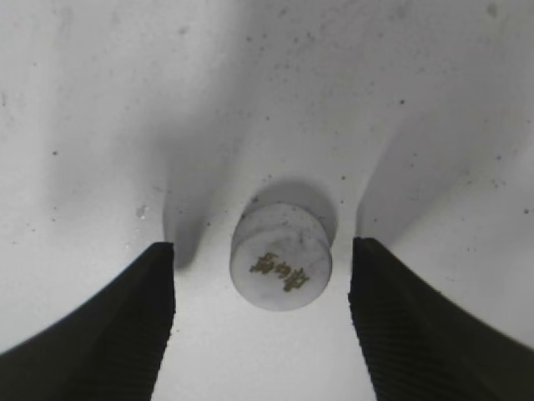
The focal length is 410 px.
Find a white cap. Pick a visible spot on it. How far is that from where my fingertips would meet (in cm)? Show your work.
Where the fingertips would meet: at (265, 271), depth: about 12.1 cm
White cap: at (280, 265), depth: about 10.9 cm
Forward = object depth - fingertip depth = 10.9 - 12.1 = -1.2 cm
Right of the fingertips: about 0.4 cm
Down from the fingertips: about -0.4 cm
Total distance = sqrt(forward^2 + right^2 + down^2) = sqrt((-1.2)^2 + 0.4^2 + (-0.4)^2) = 1.3 cm
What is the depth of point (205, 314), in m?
0.132
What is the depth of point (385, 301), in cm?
9.3
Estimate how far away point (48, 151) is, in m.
0.110
